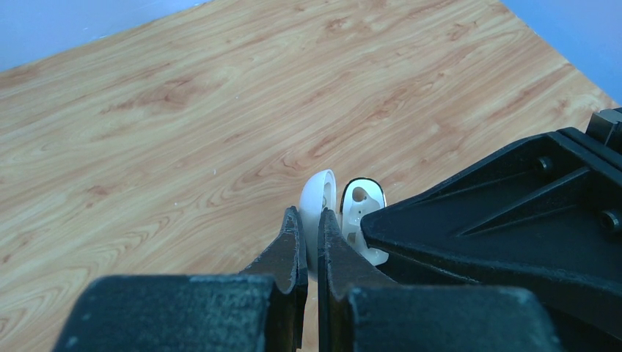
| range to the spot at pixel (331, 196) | 6.0 in |
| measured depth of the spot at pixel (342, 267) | 3.4 in |
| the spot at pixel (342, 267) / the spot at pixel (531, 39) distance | 29.6 in |
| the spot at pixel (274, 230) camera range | 16.2 in |
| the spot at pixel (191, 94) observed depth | 18.7 in |
